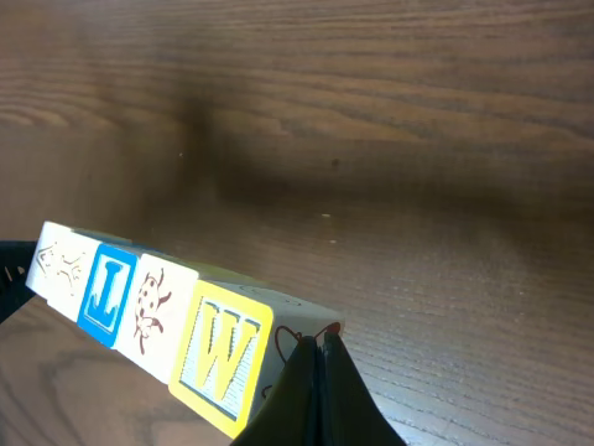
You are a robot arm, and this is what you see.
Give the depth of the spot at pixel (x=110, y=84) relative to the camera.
approx. 15.0 inches

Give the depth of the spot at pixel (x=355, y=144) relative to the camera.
approx. 10.1 inches

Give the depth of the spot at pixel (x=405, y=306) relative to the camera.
approx. 8.7 inches

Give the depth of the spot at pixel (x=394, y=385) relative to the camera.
approx. 8.5 inches

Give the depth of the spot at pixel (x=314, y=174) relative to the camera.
approx. 10.4 inches

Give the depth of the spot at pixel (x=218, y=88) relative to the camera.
approx. 12.6 inches

